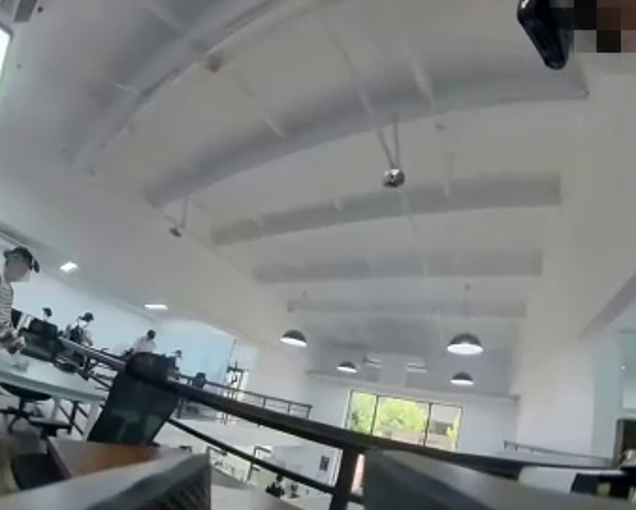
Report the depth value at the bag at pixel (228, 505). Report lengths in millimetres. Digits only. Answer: 561
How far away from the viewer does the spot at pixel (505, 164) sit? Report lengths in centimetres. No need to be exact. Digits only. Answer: 306
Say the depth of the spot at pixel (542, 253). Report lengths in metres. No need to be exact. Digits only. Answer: 4.07
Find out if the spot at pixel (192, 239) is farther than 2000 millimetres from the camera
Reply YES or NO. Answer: YES
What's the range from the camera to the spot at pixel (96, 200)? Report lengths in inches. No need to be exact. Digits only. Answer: 148
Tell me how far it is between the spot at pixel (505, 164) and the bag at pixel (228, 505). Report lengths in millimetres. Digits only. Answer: 3877
